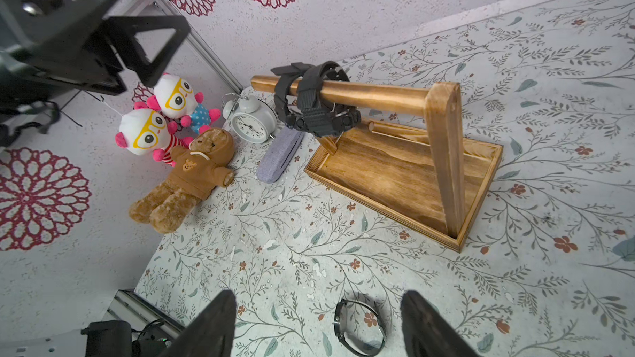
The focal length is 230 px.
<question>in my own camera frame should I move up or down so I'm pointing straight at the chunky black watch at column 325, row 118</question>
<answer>Up</answer>
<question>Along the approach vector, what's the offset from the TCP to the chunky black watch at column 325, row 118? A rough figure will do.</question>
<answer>Approximately 157mm</answer>
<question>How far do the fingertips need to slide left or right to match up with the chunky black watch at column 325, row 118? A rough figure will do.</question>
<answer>4mm to the right</answer>
